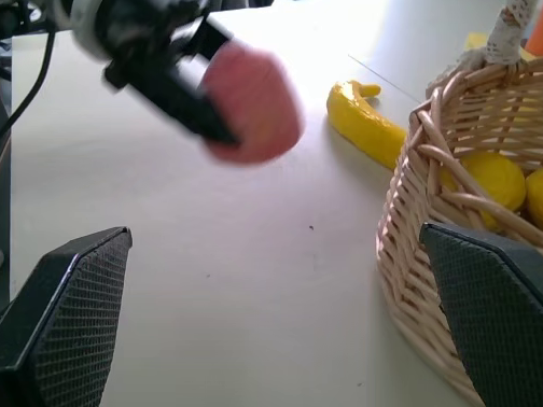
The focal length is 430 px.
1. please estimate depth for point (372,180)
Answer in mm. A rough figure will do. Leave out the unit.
340
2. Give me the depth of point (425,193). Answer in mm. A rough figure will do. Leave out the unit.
197
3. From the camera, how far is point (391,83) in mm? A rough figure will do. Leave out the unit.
483
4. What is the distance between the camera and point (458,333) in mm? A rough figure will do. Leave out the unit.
88
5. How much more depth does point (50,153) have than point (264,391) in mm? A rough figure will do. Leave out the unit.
152
